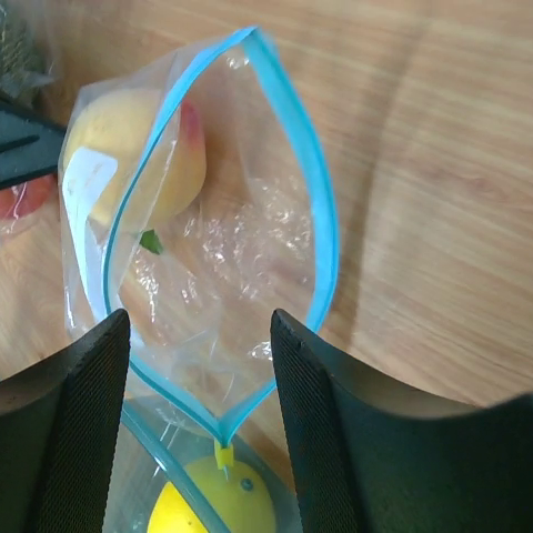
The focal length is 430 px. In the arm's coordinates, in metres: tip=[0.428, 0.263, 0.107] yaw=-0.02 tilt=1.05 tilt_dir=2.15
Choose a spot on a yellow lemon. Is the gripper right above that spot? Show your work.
Yellow lemon: pixel (239, 499)
Going straight down, the gripper lands at: (324, 298)
Error right in the image ≈ -0.027 m
Error up in the image ≈ -0.102 m
Image right, in the arm's axes = (cos(yaw), sin(yaw)) = (cos(-0.02), sin(-0.02)) = (1.000, -0.020)
Image up, in the arm's axes = (-sin(yaw), cos(yaw)) = (0.020, 1.000)
Move = error right × image right + error up × image up = -0.027 × (1.000, -0.020) + (-0.102) × (0.020, 1.000) = (-0.029, -0.101) m
New position = tip + move = (0.428, 0.263) + (-0.029, -0.101) = (0.399, 0.162) m
Length of the move = √((-0.029)² + (-0.101)²) = 0.105 m
Lined up (within 0.02 m)? 0.105 ≥ 0.02, so no
